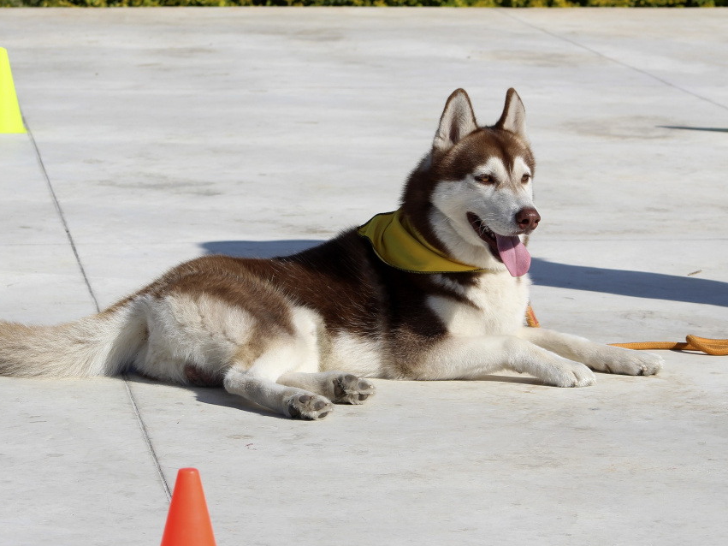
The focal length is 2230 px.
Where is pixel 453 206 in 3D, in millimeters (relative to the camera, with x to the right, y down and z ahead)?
(361, -267, 8955)

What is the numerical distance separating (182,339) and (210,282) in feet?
0.85

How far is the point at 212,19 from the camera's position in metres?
31.8

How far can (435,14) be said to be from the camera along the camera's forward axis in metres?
33.5

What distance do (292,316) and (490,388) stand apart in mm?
867

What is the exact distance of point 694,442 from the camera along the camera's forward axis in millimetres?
7728

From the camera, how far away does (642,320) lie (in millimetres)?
10752

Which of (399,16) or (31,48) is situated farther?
(399,16)

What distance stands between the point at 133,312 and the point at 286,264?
833mm

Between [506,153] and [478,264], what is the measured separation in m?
0.48

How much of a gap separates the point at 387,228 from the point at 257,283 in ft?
2.66

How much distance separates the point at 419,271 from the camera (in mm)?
9003

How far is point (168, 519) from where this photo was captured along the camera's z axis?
5266 mm

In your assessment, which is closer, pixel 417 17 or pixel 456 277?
pixel 456 277

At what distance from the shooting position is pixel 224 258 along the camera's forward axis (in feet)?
29.9

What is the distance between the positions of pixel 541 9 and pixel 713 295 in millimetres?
24190

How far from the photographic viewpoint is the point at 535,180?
55.0ft

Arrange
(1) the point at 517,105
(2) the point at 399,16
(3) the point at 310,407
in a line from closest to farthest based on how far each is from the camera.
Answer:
(3) the point at 310,407, (1) the point at 517,105, (2) the point at 399,16

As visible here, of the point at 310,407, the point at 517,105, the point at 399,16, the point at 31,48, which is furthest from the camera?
the point at 399,16

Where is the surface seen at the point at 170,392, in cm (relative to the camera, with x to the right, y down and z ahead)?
(-75, 46, 858)

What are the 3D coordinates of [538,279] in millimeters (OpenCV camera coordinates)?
(943, 35, 12037)

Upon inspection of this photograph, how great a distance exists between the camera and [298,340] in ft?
28.3

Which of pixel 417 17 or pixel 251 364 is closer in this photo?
pixel 251 364
